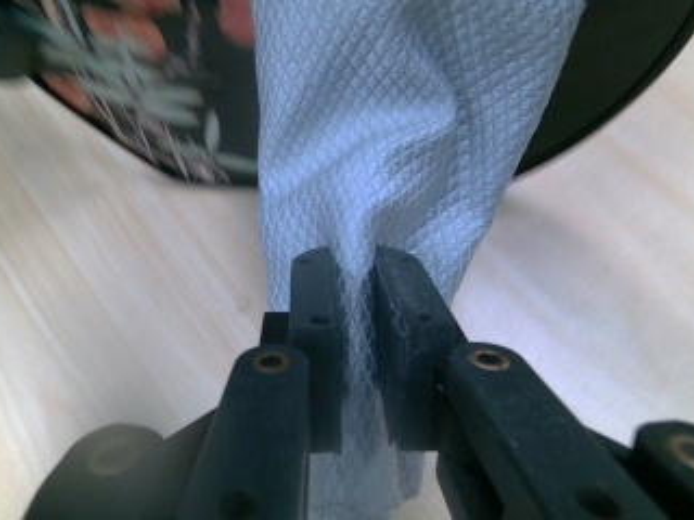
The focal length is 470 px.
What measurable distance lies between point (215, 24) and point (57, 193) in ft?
0.401

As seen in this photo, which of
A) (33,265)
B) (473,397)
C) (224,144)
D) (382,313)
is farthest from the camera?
(33,265)

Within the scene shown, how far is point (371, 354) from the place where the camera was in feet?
0.309

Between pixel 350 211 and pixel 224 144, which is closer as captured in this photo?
pixel 350 211

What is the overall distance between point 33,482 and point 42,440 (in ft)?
0.046

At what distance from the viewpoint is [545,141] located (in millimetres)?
146

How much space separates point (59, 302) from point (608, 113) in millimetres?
199

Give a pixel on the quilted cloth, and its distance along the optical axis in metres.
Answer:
(393, 131), 0.097 metres

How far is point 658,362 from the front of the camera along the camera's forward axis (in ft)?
0.516

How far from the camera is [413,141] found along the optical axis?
3.76 inches

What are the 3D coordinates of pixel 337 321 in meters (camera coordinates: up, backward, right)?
(-0.010, -0.079, -0.002)

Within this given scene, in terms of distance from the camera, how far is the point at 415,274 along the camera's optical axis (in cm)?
9.0

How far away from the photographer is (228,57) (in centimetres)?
12.7

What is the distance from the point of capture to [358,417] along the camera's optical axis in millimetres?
96

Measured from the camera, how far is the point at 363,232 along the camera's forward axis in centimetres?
9.6

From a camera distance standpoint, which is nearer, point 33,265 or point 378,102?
point 378,102

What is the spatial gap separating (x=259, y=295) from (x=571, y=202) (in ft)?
0.385

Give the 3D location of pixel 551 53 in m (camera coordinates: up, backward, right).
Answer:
(0.038, -0.090, 0.038)
